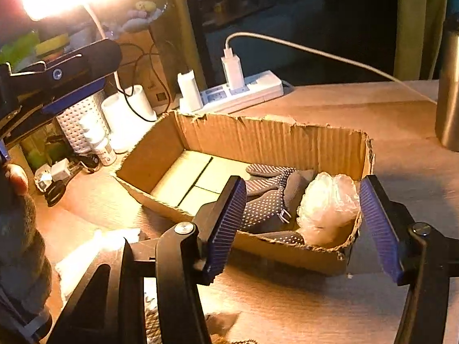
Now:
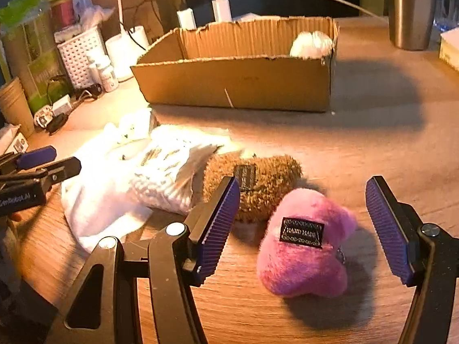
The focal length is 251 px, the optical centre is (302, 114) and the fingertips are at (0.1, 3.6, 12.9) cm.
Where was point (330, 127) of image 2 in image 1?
[343, 299]
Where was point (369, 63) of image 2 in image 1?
[407, 177]
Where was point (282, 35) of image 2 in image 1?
[297, 143]
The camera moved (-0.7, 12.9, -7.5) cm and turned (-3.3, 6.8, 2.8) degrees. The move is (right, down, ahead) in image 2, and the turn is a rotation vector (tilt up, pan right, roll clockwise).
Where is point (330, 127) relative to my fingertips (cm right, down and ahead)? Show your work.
Same point in image 1: (343, 299)
Lens distortion: too large to triangulate
Estimated depth ≈ 24.9 cm
Right of the camera = (x - centre x) × depth / focal length = (330 - 302) × 24.9 / 251 = 2.8 cm
Down from the camera = (y - centre y) × depth / focal length = (127 - 114) × 24.9 / 251 = 1.3 cm
Offset = (right, down, depth) - fingertips = (2.8, 1.3, 24.9) - (0.1, 3.6, 12.9) = (2.7, -2.3, 12.0) cm
Would the fingertips close on that exact spot? no
